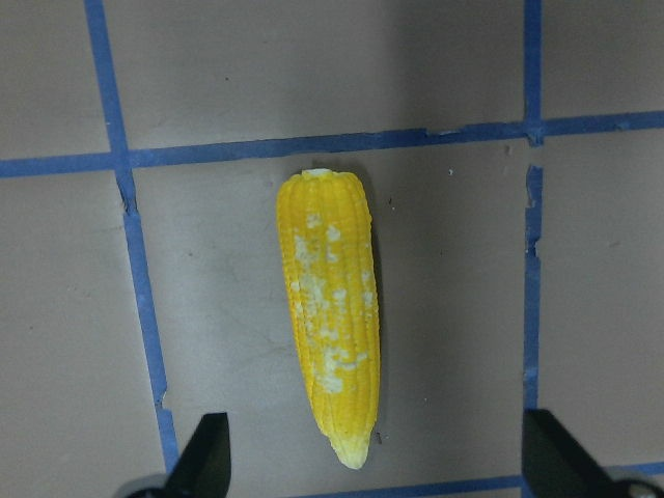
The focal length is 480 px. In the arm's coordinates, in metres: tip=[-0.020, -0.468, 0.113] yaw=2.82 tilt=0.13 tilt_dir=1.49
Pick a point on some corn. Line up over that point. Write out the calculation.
Corn: pixel (327, 312)
Spot straight below the gripper: (353, 320)
Gap right in the picture ≈ -0.013 m
Gap up in the picture ≈ 0.005 m
Picture right, in the arm's axes = (cos(yaw), sin(yaw)) = (cos(2.82), sin(2.82)) = (-0.949, 0.316)
Picture up, in the arm's axes = (-sin(yaw), cos(yaw)) = (-0.316, -0.949)
Move = gap right × picture right + gap up × picture up = -0.013 × (-0.949, 0.316) + 0.005 × (-0.316, -0.949) = (0.011, -0.009) m
New position = tip + move = (-0.020, -0.468) + (0.011, -0.009) = (-0.009, -0.477) m
Distance to move = √(0.011² + (-0.009)²) = 0.014 m
Lined up before the move (within 0.02 m)? 0.014 < 0.02, so yes
